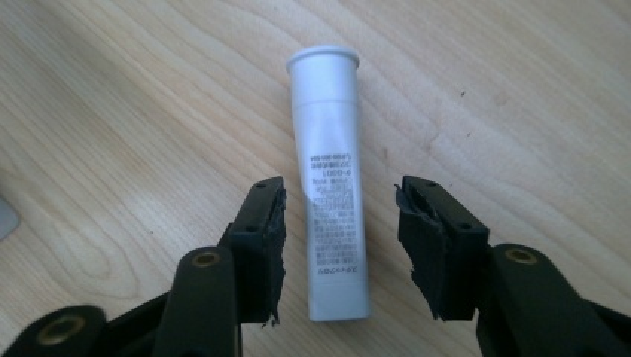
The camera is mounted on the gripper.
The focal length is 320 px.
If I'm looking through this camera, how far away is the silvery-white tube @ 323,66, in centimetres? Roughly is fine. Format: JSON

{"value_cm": 11}

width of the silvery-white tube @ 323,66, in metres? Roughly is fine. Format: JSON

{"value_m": 0.02}

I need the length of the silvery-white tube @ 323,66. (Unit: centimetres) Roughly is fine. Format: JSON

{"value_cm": 9}

